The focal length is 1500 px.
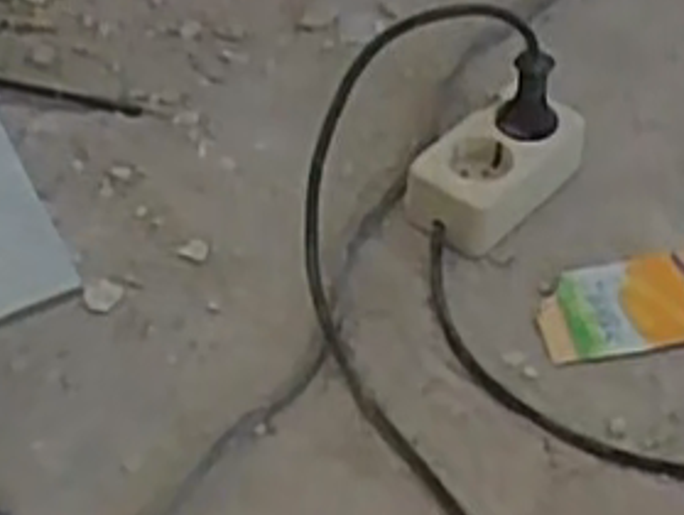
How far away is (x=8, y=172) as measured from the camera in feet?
2.30

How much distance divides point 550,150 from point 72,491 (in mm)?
319

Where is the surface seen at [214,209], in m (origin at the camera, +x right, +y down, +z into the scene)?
(-0.071, -0.027, 0.858)

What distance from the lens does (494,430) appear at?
75.1 cm

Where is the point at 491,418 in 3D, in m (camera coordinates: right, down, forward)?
(0.075, 0.081, 0.758)

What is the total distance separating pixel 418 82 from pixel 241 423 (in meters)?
0.29

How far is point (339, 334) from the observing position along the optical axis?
78.2 centimetres

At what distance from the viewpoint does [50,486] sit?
2.375 ft

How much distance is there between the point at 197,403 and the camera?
2.493ft

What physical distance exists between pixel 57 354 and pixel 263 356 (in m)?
0.10

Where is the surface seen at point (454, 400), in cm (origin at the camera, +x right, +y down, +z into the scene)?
(5.7, 7.2, 76.1)

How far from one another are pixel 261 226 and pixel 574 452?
22.5 centimetres

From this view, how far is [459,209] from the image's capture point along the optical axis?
0.82 m

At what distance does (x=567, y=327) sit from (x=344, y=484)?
14.8cm

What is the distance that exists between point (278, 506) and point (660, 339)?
0.22m

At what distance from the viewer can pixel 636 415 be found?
29.62 inches

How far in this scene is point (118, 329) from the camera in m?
0.79

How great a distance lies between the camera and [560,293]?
0.80 meters
